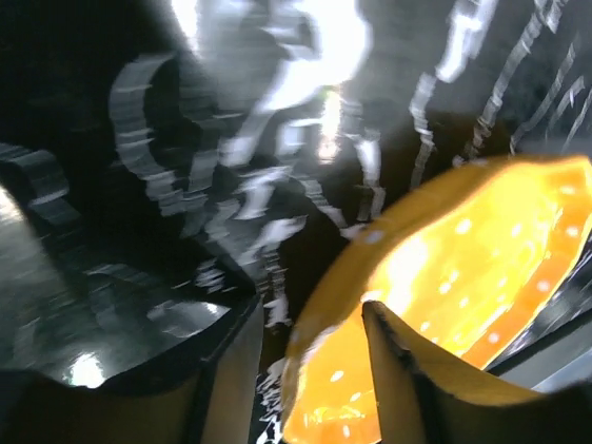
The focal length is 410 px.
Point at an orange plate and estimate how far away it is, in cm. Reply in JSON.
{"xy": [471, 253], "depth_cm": 19.6}
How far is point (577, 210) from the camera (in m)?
0.205
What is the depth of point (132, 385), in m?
0.070
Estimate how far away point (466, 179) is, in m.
0.149
